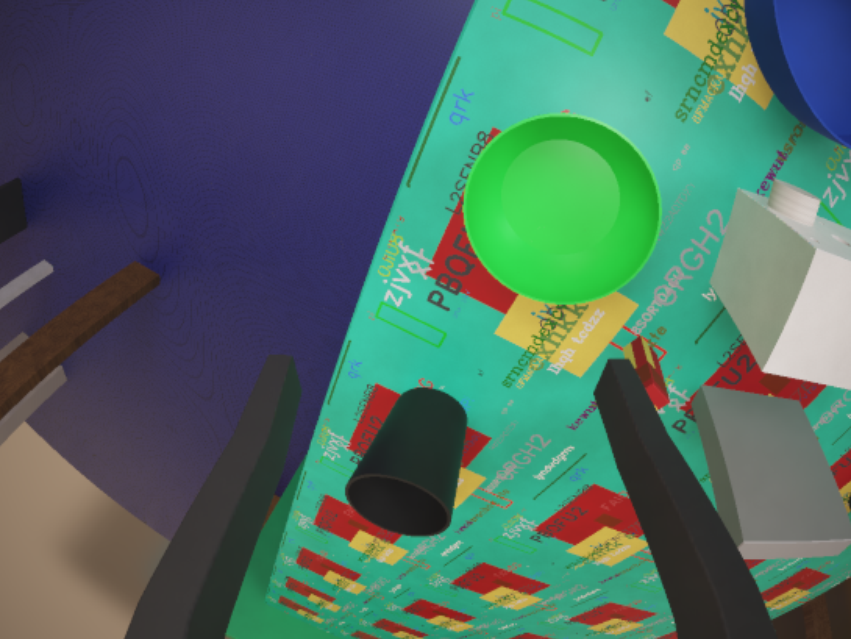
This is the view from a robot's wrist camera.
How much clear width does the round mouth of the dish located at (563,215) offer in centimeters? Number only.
9.9
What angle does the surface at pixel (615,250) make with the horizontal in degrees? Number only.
53
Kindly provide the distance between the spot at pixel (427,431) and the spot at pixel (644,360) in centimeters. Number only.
15.2
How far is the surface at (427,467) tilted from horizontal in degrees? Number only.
86
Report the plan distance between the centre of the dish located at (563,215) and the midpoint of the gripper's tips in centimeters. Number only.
3.2
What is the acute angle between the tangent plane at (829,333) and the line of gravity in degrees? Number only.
90
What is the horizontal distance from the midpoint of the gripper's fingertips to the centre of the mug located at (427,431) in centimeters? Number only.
18.8
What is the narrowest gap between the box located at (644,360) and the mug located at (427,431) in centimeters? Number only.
12.8
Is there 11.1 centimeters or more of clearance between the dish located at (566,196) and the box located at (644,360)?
no
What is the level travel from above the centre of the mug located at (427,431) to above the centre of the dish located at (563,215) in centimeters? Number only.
20.4
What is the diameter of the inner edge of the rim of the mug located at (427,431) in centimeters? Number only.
7.1
